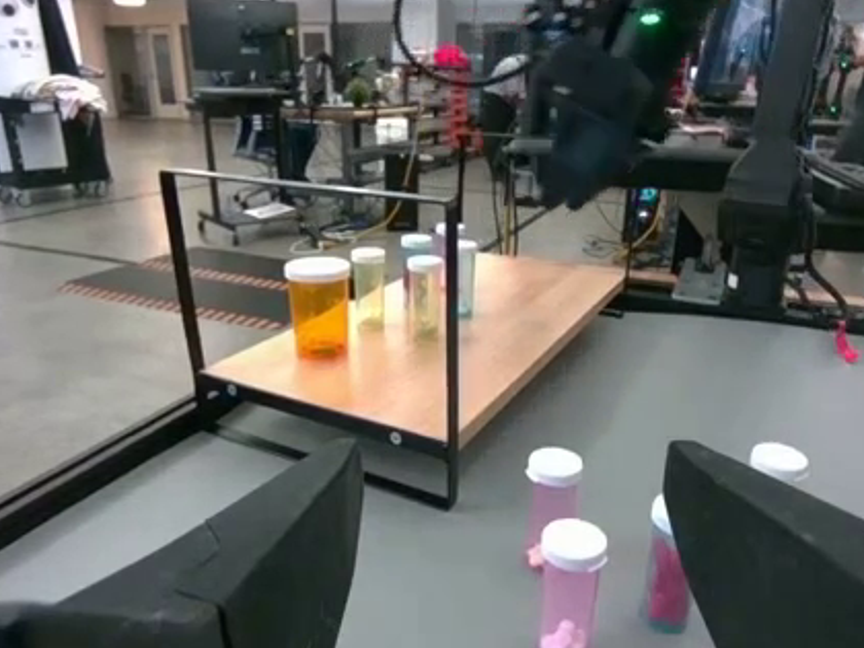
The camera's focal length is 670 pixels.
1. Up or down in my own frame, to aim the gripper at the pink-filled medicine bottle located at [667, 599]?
down
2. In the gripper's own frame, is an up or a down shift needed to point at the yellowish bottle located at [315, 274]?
down
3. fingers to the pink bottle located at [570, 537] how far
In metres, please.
0.186 m
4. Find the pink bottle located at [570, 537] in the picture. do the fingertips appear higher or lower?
higher
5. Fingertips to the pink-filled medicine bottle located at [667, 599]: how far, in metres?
0.249 m
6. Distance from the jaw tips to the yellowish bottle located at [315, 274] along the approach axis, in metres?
0.360 m
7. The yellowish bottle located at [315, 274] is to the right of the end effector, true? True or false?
false
